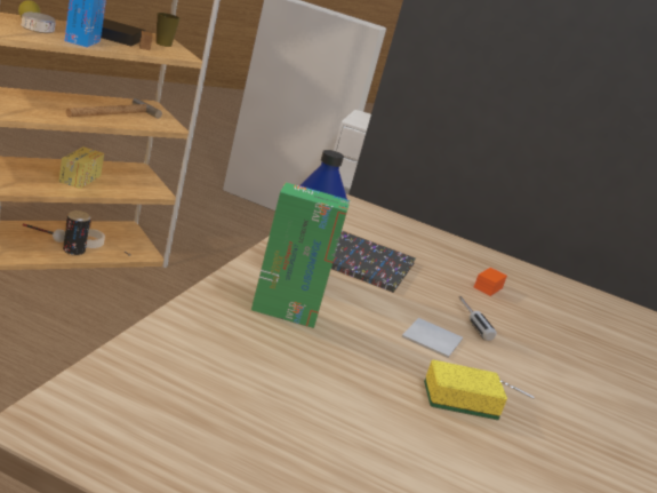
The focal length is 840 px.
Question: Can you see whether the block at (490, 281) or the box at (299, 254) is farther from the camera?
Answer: block

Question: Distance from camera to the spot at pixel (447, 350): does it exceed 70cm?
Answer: yes

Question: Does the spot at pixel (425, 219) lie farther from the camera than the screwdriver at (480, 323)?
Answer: yes

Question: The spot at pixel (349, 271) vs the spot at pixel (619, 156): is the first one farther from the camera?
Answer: no

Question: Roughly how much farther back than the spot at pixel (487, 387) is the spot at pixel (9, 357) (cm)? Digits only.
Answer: 101

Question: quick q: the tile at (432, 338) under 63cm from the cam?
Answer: no

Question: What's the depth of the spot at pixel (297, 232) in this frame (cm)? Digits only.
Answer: 105

